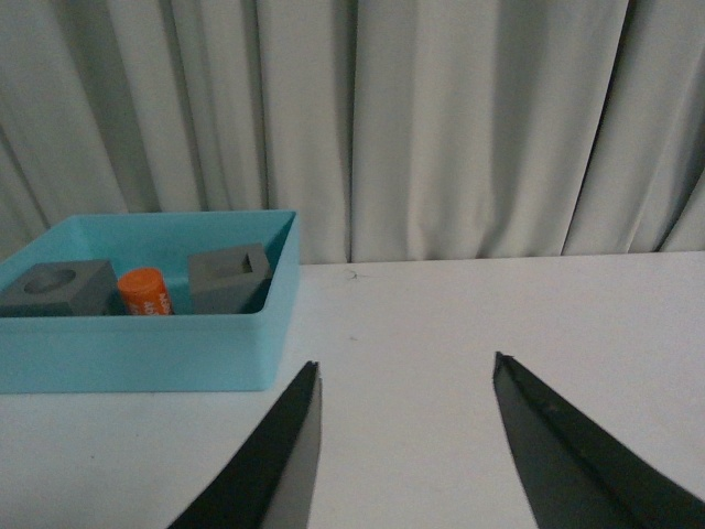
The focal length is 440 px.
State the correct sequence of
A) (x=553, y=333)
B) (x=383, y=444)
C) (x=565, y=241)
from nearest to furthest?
1. (x=383, y=444)
2. (x=553, y=333)
3. (x=565, y=241)

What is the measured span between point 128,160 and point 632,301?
27.26 inches

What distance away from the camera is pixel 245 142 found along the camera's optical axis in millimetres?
551

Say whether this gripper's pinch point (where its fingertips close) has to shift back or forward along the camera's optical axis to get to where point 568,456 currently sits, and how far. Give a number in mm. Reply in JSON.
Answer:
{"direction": "back", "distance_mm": 31}

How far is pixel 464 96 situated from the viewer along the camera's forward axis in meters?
0.541

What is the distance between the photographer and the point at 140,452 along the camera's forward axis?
389 millimetres

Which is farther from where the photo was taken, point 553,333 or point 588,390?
point 553,333

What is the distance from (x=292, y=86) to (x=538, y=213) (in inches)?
14.92

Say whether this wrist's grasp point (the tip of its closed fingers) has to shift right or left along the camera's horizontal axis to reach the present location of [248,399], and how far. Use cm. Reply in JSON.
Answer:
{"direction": "left", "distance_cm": 11.3}

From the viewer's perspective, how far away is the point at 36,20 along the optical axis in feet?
1.584

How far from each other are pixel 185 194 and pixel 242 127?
128 millimetres

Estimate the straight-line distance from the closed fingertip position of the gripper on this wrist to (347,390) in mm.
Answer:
362

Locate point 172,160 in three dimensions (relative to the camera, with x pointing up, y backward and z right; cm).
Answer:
(14.1, -56.4, -23.3)

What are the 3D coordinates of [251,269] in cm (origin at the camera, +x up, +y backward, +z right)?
(0.0, -49.1, -11.3)

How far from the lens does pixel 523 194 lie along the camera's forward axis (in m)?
0.601

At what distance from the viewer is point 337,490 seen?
356 millimetres

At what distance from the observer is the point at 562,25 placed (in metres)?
0.485

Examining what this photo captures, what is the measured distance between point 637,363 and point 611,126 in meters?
0.293

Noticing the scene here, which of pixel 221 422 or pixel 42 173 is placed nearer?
pixel 221 422

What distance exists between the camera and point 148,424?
0.415 m

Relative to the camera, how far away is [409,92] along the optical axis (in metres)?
0.519

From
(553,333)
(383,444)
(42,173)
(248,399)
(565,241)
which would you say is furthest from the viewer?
(565,241)

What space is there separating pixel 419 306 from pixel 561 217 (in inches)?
9.93

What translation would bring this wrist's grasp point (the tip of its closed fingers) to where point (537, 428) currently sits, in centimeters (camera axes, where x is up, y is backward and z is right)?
(-0.6, 2.2, 2.5)

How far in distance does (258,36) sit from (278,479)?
0.542m

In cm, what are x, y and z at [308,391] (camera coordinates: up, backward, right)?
(-2.4, -8.7, -0.9)

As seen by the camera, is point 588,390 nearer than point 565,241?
Yes
